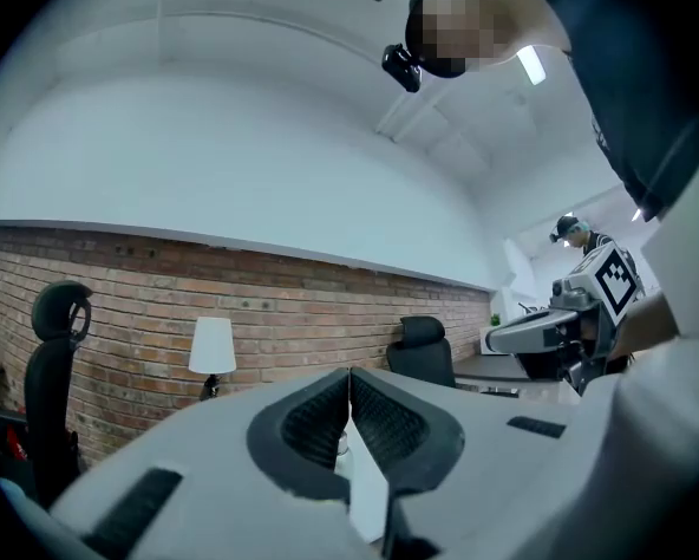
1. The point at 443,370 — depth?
Looks like 94.9 cm.
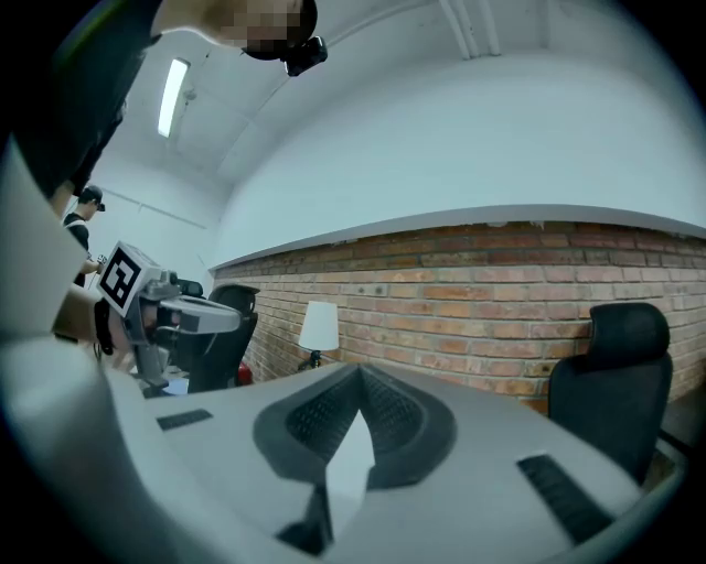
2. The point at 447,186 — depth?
Looks like 44.8 cm.
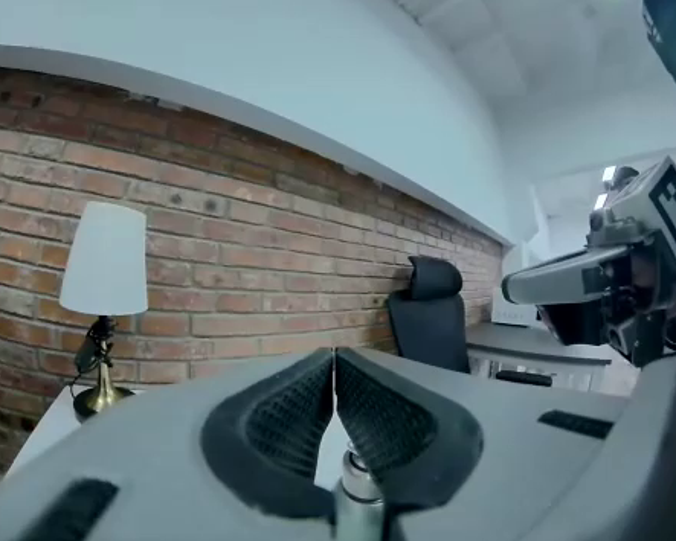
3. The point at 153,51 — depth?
Looks like 26.4 cm.
